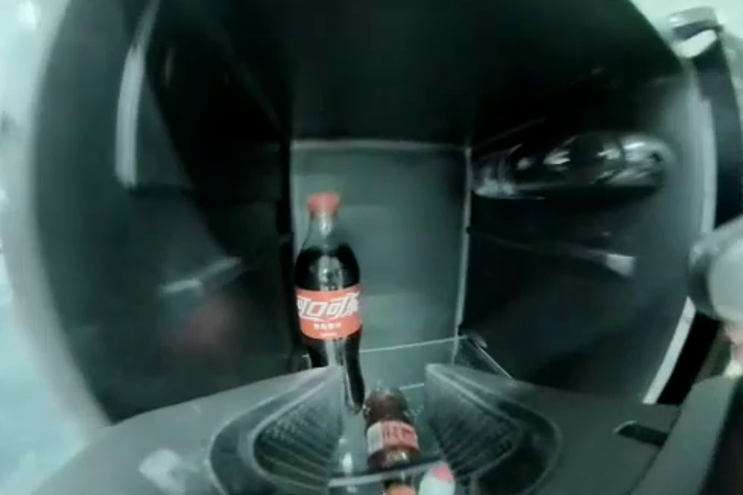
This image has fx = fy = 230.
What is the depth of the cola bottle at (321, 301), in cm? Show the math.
Actual size ≈ 5.7 cm
Opposite edges: (297, 303), (359, 300)
Size in pixels = √((359 − 297)² + (303 − 300)²) = 62 px
Distance = focal length × actual size / size in pixels = 230 × 5.7 / 62 = 21.1 cm
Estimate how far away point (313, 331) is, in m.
0.197
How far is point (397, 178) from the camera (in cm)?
34.4
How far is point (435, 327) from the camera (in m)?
0.408
